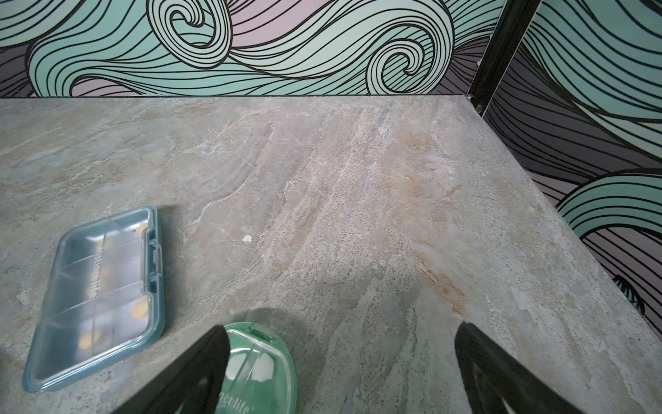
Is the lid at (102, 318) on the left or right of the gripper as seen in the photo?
Left.

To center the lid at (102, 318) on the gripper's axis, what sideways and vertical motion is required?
Left: 168 mm, then down: 53 mm.

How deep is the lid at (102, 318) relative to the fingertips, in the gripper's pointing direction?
50 mm.

